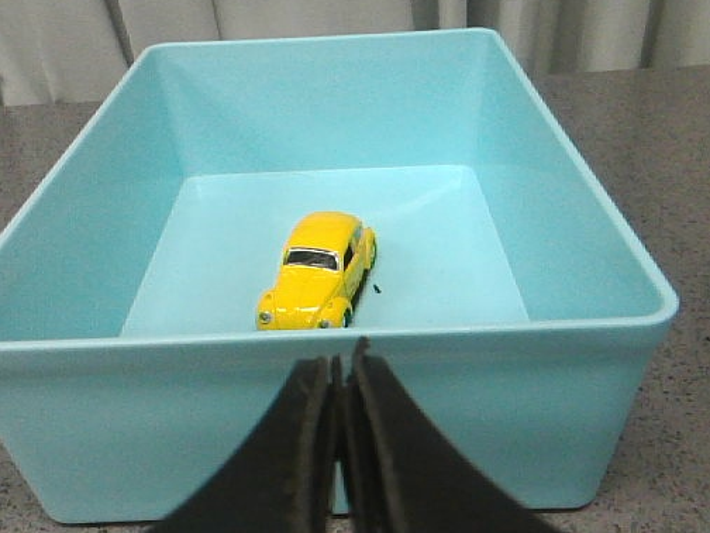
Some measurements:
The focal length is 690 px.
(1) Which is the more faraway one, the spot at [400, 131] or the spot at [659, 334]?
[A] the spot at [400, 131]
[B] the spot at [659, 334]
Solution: [A]
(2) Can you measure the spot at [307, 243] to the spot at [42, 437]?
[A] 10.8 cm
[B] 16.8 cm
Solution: [B]
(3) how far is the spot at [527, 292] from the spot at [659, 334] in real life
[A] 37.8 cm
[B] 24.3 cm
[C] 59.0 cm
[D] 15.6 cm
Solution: [D]
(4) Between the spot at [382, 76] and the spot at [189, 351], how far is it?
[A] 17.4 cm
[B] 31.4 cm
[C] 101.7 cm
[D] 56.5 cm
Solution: [B]
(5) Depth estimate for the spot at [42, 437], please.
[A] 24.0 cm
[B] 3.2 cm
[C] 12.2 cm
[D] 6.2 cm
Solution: [A]
